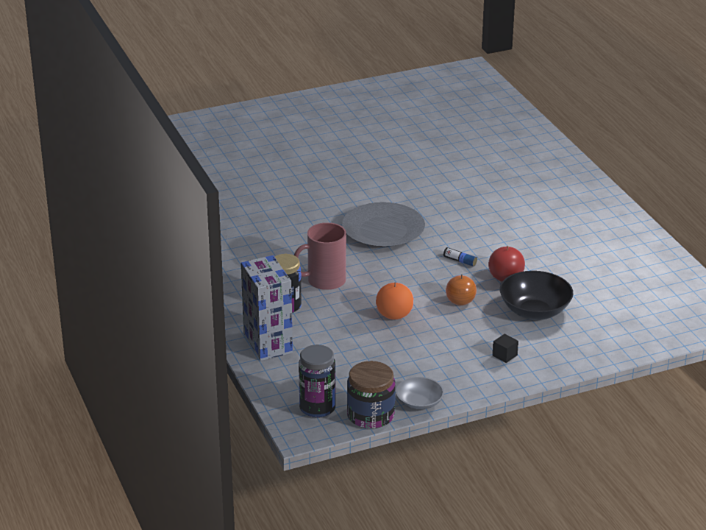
> How far would I have to move to get from the point at [562, 437] to the block seen at [505, 348] in a straight line? Round it.
Around 0.9 m, point to point.
> What is the distance between the camera and the mug seen at [326, 255]? Round it.
I'd say 3.4 m.
> Would you say the battery seen at [460, 256] lies more than 2 m from where the camera is?
Yes.
> How much distance separates the camera from the block seen at [505, 348]? Round it.
3.3 m, roughly.
> How far into the scene is the point at [496, 104], counting from the camera? Round it.
Its depth is about 4.2 m.
> Looking at this photo, what's the depth of the bowl seen at [536, 294]? Round it.
3.5 m, roughly.
> Estimate the camera's range to the point at [562, 437]. Round it.
The depth is 4.1 m.
> Which has the larger depth value, the point at [507, 341] or the point at [315, 481]?
The point at [315, 481], by depth.
